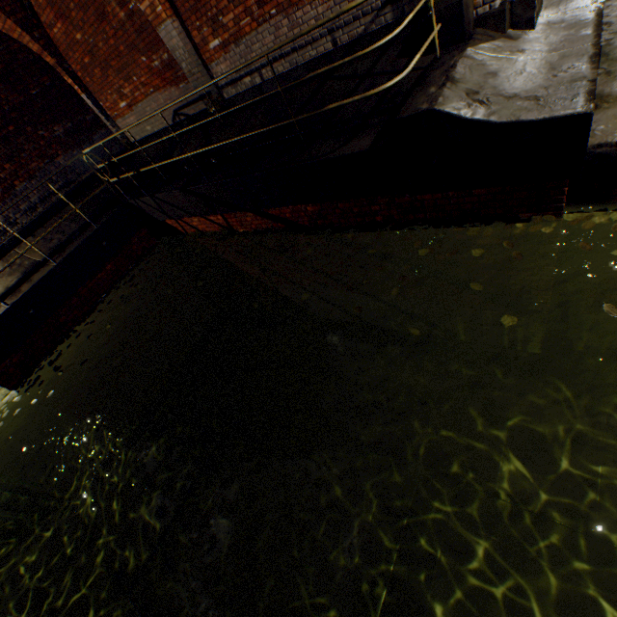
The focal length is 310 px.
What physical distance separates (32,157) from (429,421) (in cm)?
1180

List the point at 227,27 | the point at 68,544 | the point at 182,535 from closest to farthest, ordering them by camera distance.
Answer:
the point at 227,27 < the point at 182,535 < the point at 68,544

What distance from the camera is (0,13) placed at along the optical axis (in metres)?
6.95

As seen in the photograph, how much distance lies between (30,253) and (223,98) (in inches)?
246

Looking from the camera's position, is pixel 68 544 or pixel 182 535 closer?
pixel 182 535

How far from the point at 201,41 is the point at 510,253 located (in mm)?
6967

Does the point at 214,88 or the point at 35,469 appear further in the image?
the point at 35,469

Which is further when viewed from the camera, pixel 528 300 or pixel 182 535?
pixel 182 535

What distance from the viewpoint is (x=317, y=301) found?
25.5ft

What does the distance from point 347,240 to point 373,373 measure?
3384 millimetres

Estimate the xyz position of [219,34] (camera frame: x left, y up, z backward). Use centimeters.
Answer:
(170, 523, -589)

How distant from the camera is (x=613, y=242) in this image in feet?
12.0

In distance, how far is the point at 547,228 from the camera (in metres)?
3.44

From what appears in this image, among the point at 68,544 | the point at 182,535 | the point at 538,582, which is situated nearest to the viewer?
the point at 538,582

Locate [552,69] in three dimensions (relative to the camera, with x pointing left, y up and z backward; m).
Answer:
(-2.60, 2.53, -3.28)

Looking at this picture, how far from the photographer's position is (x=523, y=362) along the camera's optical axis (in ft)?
18.4

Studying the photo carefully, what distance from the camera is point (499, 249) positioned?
420 centimetres

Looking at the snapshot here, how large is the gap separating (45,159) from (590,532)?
13994mm

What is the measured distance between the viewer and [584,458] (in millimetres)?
4918

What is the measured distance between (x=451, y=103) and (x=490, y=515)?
20.1ft

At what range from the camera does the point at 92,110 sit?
9.07m

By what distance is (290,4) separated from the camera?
499 centimetres

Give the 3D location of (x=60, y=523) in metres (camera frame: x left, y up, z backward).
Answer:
(7.15, -6.18, -8.88)
